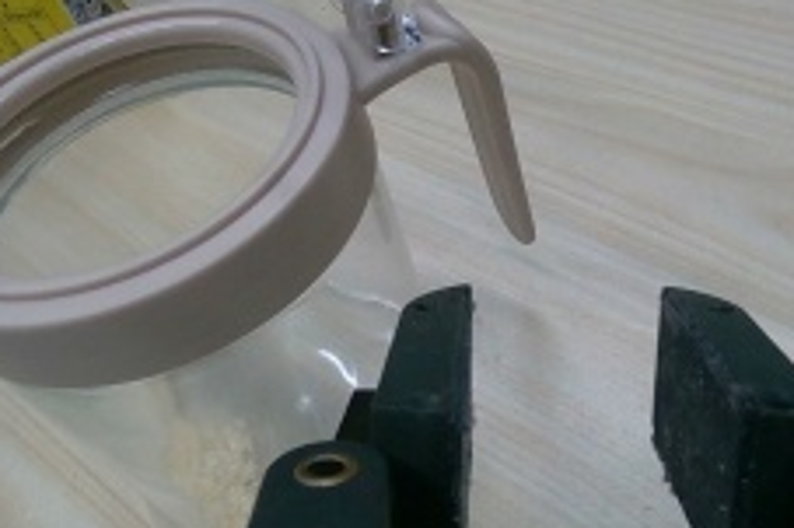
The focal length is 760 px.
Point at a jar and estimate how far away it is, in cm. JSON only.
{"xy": [176, 291], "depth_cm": 10.4}
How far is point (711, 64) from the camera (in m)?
0.262
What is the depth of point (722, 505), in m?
0.080
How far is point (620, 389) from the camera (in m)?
0.190
